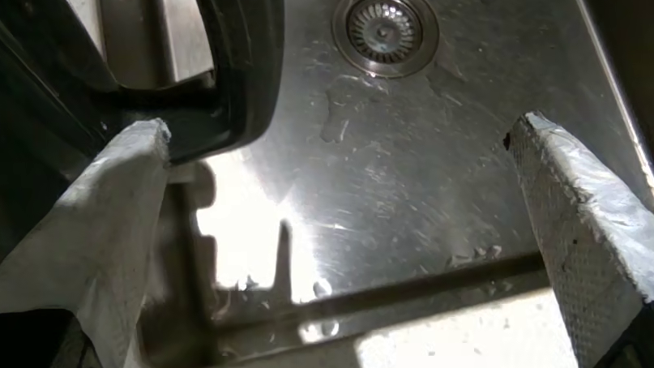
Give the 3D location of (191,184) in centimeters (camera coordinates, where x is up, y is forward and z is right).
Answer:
(0.0, 49.0, -12.8)

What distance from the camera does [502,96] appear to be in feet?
1.907

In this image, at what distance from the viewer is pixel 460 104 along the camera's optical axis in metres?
0.572

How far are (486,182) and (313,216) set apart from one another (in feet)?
0.608

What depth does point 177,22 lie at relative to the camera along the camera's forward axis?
1.643 feet

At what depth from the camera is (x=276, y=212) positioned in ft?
1.654

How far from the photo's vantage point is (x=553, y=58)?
1.957ft

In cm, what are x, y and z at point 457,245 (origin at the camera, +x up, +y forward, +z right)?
(-6.0, 53.6, 12.9)

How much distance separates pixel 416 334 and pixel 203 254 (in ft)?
0.852

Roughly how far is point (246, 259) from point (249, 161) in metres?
0.094

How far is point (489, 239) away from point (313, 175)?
0.189m

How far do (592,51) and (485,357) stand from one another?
45.4 cm

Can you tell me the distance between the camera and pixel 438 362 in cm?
27.5

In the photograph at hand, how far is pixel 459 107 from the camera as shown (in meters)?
0.570

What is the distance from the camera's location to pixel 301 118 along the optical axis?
0.534 metres

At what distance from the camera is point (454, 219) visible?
1.777ft

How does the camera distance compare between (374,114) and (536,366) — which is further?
(374,114)

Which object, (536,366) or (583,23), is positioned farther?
(583,23)

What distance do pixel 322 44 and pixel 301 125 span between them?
93 millimetres

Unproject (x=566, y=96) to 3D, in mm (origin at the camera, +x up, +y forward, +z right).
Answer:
(97, 589, 261)
